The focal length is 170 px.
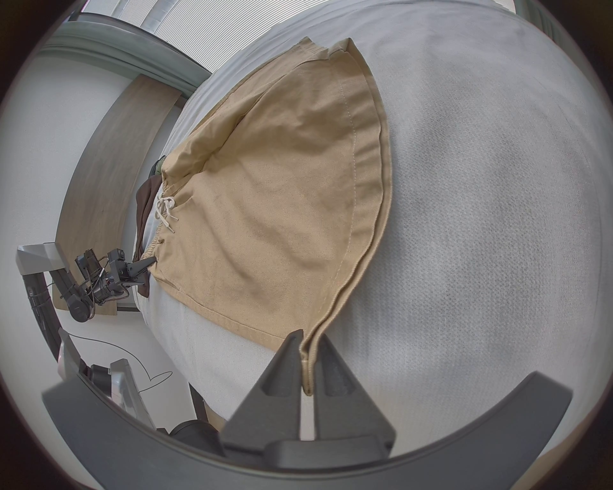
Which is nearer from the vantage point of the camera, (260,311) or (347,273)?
(347,273)

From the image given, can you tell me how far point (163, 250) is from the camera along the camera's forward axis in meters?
0.270

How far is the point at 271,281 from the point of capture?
13.0 cm

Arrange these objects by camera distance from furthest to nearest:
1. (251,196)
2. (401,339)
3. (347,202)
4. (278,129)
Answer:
(251,196), (278,129), (347,202), (401,339)

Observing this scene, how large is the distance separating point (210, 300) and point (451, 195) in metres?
0.233

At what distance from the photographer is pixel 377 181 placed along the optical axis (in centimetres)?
9.0

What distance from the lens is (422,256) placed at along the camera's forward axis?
7.8cm

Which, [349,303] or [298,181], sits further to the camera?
[298,181]

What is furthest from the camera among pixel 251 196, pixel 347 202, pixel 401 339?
pixel 251 196

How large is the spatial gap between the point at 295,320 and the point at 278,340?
0.92 inches

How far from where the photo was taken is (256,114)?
0.443 ft

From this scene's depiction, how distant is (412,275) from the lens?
7.9 centimetres

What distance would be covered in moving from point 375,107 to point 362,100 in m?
0.011

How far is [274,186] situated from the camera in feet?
0.461

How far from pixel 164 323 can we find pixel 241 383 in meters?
0.280

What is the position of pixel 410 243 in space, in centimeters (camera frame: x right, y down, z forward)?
(5.8, -0.1, 8.2)

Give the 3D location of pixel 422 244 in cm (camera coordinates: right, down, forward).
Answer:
(6.3, 0.0, 7.9)

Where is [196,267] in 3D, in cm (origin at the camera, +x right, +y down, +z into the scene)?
(-14.6, 3.0, 19.5)

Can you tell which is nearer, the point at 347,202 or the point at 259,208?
the point at 347,202

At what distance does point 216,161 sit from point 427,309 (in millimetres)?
275

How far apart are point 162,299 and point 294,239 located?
37.0 centimetres

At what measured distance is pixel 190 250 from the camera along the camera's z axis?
0.697 feet

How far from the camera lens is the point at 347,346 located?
3.59 inches
